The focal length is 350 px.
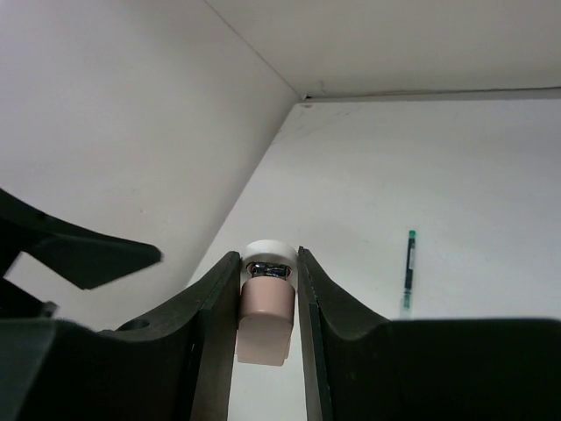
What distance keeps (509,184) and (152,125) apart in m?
0.665

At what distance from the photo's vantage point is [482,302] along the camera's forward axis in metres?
0.399

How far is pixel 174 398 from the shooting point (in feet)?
0.201

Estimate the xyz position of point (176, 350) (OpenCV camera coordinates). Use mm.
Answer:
(-17, 22, 56)

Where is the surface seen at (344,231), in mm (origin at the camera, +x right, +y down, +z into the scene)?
(105, 31, 584)

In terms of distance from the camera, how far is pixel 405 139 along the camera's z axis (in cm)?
58.9

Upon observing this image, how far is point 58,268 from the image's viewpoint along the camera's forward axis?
0.249 m

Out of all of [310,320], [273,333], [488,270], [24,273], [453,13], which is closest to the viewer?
[310,320]

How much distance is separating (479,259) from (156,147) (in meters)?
0.650

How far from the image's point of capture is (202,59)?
77.0 centimetres

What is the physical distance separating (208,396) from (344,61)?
70.7 centimetres

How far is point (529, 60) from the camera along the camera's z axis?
0.460 metres

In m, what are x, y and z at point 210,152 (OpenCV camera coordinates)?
(-0.171, -0.145, 0.828)

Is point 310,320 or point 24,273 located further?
point 24,273

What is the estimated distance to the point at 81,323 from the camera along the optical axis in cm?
75.3

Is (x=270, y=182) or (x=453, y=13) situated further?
(x=270, y=182)

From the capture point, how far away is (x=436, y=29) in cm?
49.6

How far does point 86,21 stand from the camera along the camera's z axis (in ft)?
2.102

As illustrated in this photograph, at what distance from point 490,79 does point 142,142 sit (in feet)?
2.158

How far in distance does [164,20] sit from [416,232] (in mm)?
648

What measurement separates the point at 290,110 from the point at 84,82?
48.0 centimetres

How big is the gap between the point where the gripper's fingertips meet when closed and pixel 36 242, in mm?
181

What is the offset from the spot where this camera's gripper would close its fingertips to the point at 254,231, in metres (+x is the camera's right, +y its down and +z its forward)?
(-0.054, 0.020, 0.599)

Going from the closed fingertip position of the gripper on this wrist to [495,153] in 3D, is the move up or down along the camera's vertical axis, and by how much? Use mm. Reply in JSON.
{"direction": "up", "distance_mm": 100}

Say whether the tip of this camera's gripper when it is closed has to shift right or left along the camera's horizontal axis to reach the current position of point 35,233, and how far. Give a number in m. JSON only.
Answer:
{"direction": "left", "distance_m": 0.158}

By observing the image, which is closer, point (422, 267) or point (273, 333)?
point (273, 333)

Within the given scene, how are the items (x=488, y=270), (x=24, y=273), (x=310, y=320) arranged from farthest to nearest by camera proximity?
(x=24, y=273) > (x=488, y=270) > (x=310, y=320)
